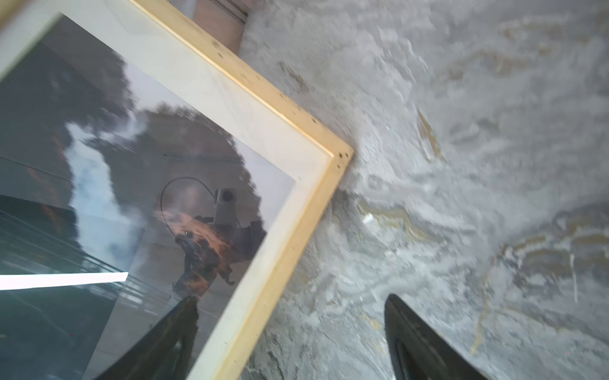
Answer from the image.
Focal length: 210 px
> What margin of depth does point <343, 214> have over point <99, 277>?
roughly 6.8 cm
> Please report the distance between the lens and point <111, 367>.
roughly 6.1 cm
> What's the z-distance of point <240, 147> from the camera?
roughly 21.7 cm
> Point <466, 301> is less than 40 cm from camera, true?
yep
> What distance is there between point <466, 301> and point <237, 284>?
roughly 19.5 cm
